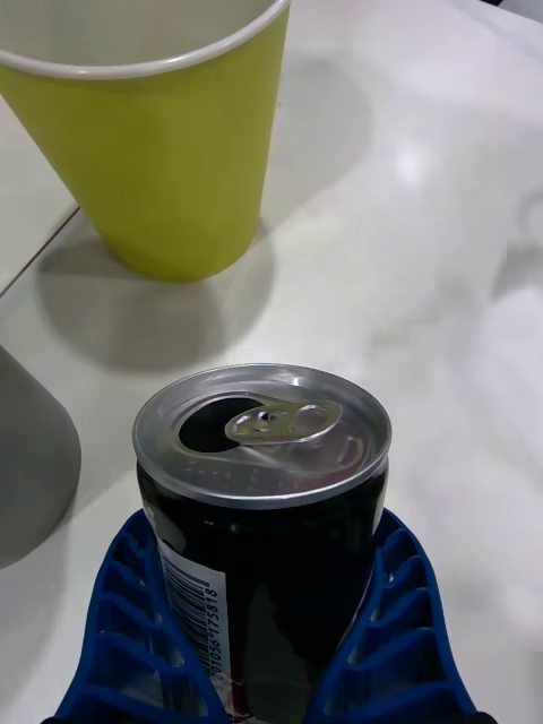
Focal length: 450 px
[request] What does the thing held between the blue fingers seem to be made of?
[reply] It seems to be made of metal.
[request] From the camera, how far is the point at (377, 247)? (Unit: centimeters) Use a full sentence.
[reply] The estimated depth of the point at (377, 247) from the camera is 44.6 cm.
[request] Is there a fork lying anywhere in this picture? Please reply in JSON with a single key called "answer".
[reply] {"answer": "no"}
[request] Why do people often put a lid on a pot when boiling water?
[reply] To heat it faster
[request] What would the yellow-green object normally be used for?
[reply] Holding drinks
